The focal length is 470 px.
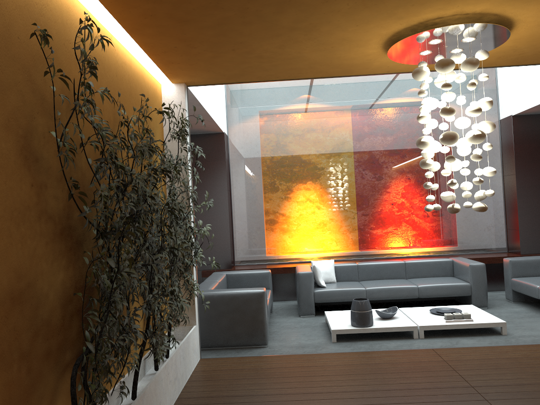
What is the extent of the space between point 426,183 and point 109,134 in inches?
102

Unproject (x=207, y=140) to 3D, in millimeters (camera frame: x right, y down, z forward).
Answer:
(-1099, -1089, 8223)

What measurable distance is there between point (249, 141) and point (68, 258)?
6.21m

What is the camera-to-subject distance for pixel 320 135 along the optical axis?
28.3 feet

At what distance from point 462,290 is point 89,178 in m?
5.60

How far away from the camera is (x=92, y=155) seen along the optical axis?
312cm

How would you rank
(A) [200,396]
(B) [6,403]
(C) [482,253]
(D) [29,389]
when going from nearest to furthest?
(B) [6,403]
(D) [29,389]
(A) [200,396]
(C) [482,253]

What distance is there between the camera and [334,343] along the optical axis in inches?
215

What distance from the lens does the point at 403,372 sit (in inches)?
171

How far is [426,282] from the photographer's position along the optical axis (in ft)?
22.7

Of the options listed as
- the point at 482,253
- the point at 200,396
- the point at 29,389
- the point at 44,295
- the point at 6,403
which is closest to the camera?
the point at 6,403

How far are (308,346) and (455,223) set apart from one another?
14.8ft

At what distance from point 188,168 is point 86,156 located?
7.32 feet

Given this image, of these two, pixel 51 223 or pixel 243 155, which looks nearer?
pixel 51 223

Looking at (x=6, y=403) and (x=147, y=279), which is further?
(x=147, y=279)

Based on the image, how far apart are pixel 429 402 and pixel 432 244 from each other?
17.1 ft

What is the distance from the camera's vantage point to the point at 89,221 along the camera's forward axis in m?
2.70

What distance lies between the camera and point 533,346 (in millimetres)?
4906

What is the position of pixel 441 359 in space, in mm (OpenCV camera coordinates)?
(1701, 1560, 4650)

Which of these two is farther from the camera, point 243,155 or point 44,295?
point 243,155

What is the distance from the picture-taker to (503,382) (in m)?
3.99

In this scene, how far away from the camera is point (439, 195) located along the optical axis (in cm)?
854

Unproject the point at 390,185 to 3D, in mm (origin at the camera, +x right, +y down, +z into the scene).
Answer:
(2209, -314, 8573)
